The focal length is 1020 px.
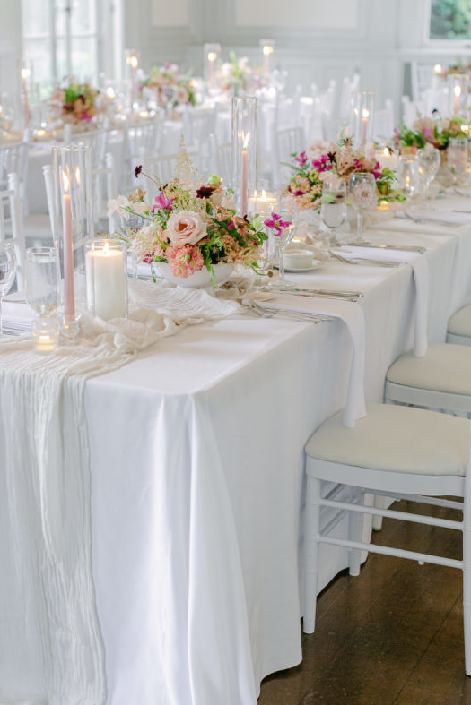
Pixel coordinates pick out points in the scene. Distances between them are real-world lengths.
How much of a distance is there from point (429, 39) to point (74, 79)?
193 inches

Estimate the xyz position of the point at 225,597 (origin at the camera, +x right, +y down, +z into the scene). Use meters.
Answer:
(-0.02, 0.48, 2.02)

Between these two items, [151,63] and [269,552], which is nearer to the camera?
[269,552]

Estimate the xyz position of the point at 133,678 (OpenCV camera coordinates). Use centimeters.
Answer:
(-21, 67, 211)

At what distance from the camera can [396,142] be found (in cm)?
439

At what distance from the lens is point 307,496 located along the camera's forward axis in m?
2.52

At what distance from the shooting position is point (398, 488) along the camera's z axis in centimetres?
240

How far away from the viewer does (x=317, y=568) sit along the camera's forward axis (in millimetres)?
2595

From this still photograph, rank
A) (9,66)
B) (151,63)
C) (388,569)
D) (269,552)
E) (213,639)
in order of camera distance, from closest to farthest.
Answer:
1. (213,639)
2. (269,552)
3. (388,569)
4. (9,66)
5. (151,63)

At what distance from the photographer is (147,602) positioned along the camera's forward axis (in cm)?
207

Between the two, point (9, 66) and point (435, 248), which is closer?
point (435, 248)

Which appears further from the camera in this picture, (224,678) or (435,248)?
(435,248)

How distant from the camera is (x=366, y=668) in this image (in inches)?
99.4

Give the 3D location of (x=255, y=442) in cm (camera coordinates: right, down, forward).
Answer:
(4, 19, 218)

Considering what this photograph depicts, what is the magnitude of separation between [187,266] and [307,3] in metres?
9.45

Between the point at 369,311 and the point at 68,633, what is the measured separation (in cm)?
120

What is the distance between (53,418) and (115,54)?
8.79 meters

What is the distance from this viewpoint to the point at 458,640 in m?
2.67

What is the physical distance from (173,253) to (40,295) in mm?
375

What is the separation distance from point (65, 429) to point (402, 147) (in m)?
2.70

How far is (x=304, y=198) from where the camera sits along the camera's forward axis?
11.1 feet

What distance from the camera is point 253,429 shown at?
2.17m

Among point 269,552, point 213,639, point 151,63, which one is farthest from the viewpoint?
point 151,63
